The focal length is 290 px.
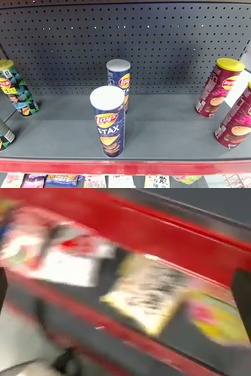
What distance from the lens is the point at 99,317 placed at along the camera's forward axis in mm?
630

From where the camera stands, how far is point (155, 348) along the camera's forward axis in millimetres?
599

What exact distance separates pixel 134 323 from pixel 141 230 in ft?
1.329

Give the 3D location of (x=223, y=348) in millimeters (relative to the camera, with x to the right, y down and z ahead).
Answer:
(182, 127, 564)

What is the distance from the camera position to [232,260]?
0.196 metres

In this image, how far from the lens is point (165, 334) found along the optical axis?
58.8 centimetres

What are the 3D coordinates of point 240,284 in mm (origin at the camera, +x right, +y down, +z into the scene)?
(46, 1, 122)

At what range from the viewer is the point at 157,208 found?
0.202 m

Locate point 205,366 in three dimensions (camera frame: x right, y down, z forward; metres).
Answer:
(0.148, 0.160, 0.560)

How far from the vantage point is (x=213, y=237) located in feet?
0.634

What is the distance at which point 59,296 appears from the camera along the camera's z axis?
0.656 meters

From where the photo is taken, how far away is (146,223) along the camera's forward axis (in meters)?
0.208

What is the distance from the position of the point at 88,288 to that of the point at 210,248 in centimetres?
47.1

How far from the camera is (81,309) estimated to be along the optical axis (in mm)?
645
